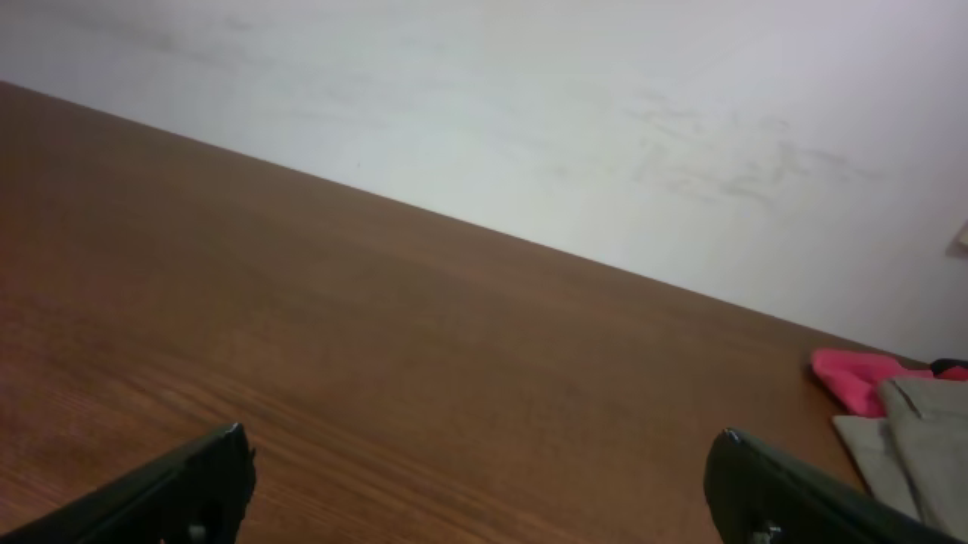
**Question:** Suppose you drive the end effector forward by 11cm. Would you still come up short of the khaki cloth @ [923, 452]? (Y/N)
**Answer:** Y

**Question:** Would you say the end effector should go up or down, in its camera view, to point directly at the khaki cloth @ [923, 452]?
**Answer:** down

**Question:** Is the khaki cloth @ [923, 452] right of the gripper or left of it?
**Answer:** right

